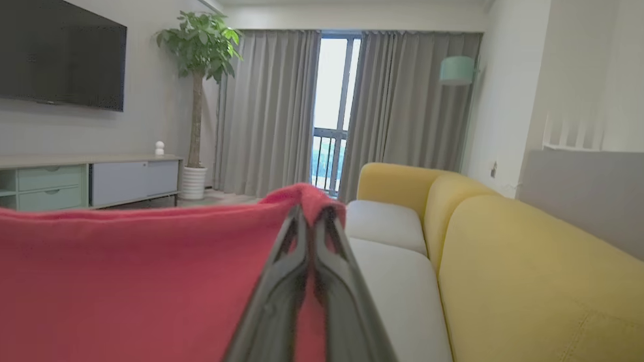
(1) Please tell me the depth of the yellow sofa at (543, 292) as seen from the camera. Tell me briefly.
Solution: Roughly 1.7 feet from the viewpoint.
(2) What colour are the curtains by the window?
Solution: The curtains are grey.
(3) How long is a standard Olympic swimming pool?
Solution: 50 metres
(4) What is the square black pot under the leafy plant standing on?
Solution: The plant's pot is actually white and round, and it stands on the floor.
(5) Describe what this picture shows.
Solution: A gripper holds a piece of fabric in a living room with a sofa, a wall-mounted television, a tall potted plant and a curtained window.
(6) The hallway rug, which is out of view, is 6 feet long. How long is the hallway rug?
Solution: The hallway rug is 6 feet long.
